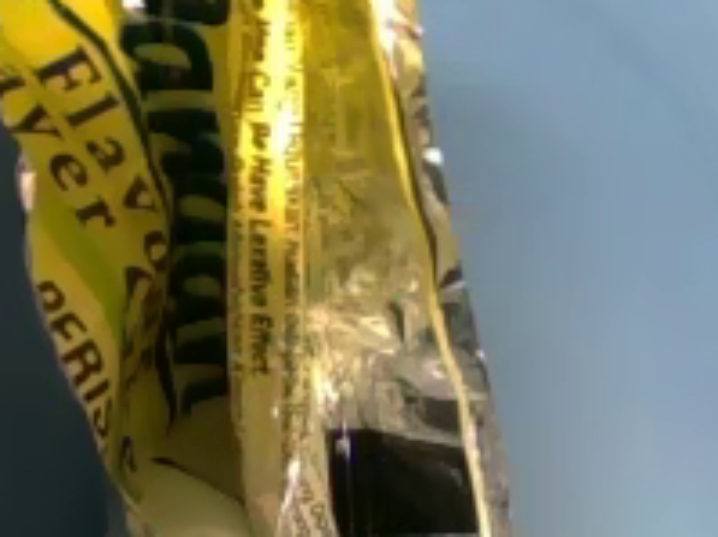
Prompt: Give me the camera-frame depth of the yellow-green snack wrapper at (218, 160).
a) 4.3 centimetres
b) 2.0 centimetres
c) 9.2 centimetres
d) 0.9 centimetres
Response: c

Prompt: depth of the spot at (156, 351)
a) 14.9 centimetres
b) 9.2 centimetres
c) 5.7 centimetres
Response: b

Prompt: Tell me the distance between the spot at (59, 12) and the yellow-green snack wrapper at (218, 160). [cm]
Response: 1.7 centimetres

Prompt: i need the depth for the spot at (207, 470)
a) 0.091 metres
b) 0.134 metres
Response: a

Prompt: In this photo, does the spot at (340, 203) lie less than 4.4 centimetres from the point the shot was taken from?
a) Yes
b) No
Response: b

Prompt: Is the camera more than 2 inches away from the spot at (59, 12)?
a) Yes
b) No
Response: a

